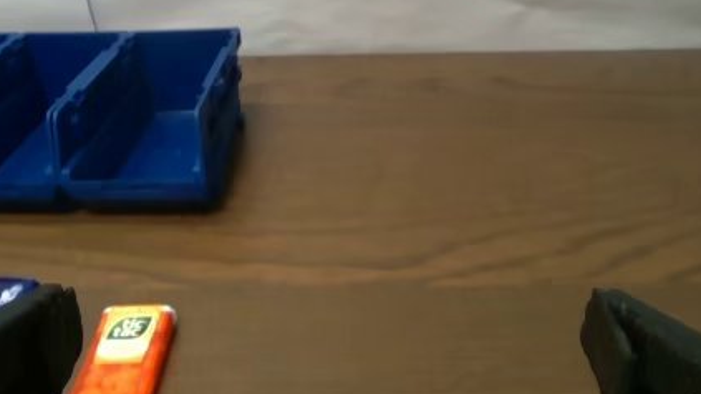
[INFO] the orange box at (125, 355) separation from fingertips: 20.9 cm
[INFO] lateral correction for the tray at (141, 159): 16.2 cm left
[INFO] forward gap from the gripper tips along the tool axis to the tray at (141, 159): 29.3 cm
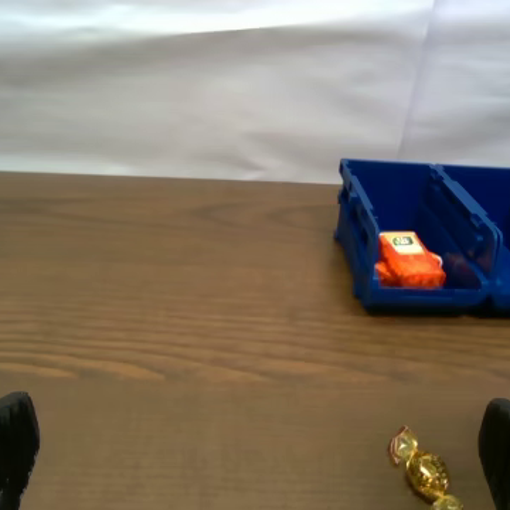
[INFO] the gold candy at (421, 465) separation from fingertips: 21.1 cm
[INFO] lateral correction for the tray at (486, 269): 16.9 cm right
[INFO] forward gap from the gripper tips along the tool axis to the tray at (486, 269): 25.6 cm
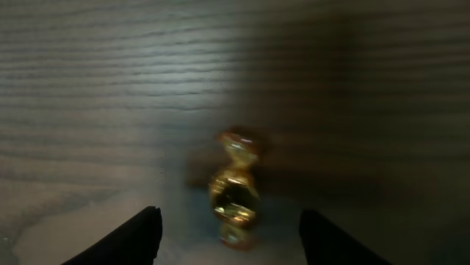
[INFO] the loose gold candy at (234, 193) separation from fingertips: 0.8 cm
